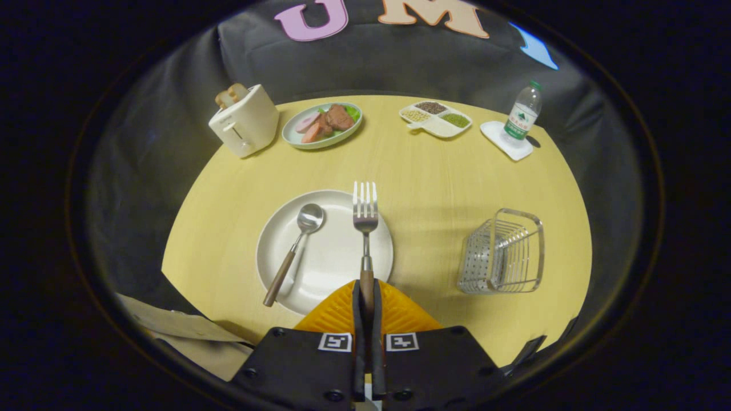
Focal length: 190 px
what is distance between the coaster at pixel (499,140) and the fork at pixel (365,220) Straight line: 42.8 centimeters.
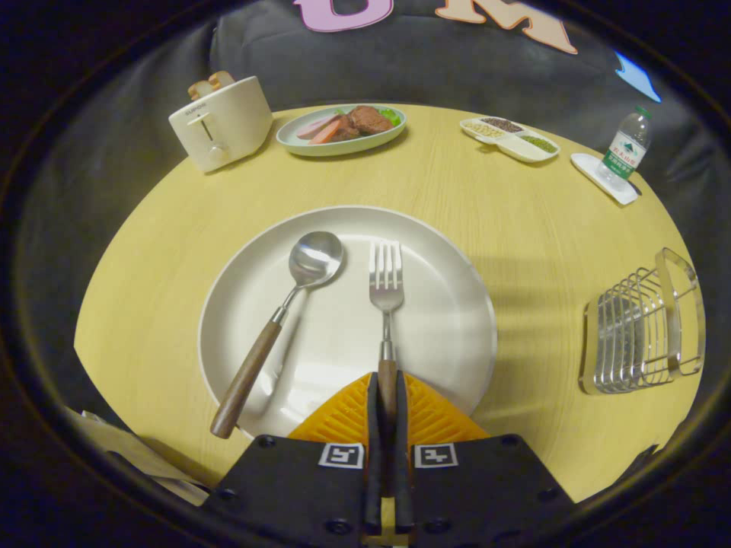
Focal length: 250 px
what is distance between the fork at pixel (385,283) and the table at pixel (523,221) Straight line: 17.3 centimeters.
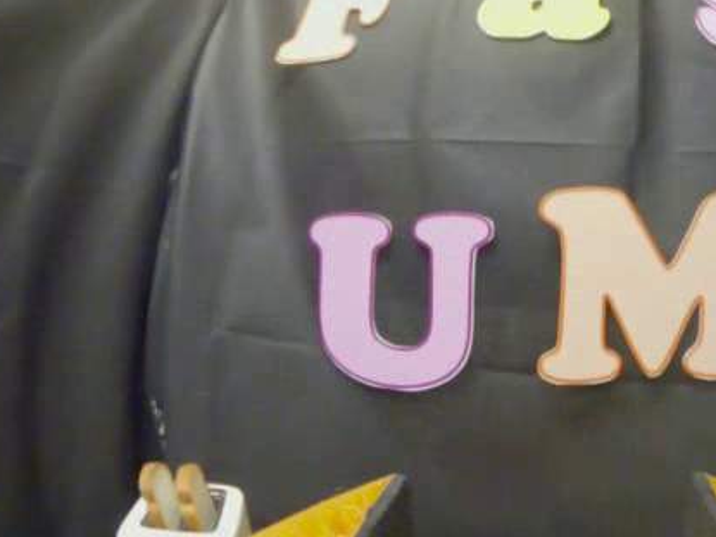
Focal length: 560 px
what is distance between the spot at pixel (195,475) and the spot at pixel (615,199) Straight line: 70.5 centimeters.
